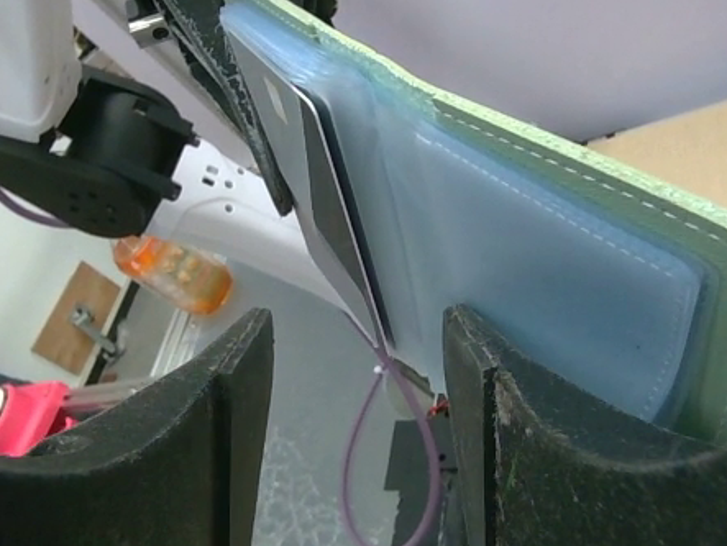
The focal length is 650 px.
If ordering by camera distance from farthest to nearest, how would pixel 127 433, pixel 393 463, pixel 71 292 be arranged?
pixel 71 292 → pixel 393 463 → pixel 127 433

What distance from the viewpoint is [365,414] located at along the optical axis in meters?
0.658

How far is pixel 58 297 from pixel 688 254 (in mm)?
2889

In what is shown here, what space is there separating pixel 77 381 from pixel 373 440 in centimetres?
238.7

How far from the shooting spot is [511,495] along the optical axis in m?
0.080

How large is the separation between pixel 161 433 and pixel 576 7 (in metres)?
0.626

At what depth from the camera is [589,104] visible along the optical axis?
26.85 inches

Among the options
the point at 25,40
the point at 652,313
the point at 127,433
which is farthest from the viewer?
the point at 25,40

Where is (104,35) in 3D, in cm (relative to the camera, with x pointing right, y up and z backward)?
(-28.3, 25.9, -68.7)

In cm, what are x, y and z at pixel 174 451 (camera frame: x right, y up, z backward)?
(-2.1, -2.0, -7.4)

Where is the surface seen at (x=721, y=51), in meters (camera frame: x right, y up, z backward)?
(0.338, 0.209, -0.595)

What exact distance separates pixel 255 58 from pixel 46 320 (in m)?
2.771

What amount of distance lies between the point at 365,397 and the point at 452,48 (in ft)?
1.231

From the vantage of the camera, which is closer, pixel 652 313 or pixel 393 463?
pixel 652 313

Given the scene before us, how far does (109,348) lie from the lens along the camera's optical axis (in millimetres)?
2759

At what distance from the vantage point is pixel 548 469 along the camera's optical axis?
66 millimetres

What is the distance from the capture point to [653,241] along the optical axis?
9.3 centimetres

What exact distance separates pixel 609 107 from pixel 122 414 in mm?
690

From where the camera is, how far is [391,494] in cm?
58.8

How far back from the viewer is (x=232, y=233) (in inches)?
17.57

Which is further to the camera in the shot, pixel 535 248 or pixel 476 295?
pixel 476 295

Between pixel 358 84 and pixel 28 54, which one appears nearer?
pixel 358 84

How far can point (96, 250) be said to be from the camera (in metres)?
2.794
